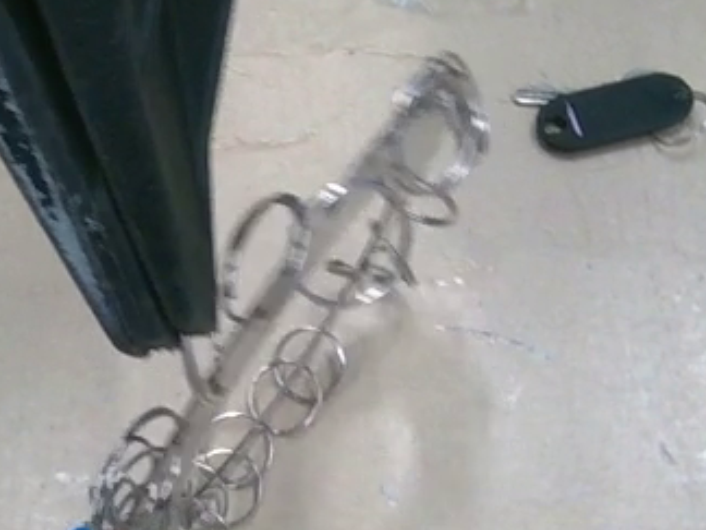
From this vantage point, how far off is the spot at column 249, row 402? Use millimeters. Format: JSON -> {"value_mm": 285}
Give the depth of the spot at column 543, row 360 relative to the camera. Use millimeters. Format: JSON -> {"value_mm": 287}
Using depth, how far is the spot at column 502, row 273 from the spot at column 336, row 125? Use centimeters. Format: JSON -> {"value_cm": 8.1}
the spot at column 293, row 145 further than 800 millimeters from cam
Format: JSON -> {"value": false}
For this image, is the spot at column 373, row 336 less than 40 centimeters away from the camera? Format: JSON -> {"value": true}
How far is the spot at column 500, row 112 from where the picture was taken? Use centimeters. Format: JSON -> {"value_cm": 33.3}
